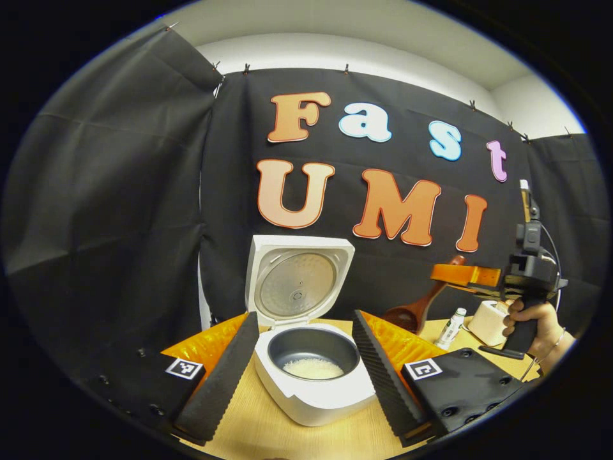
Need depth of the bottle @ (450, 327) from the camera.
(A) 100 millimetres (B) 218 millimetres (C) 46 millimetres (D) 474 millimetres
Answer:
(D) 474 millimetres
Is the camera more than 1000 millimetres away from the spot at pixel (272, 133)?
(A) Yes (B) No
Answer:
(B) No
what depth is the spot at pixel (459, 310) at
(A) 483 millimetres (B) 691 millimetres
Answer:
(A) 483 millimetres
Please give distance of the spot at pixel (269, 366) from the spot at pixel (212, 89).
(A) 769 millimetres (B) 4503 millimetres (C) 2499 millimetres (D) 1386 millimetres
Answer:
(D) 1386 millimetres
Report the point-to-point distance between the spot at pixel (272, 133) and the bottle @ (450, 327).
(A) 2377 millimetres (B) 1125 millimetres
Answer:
(B) 1125 millimetres
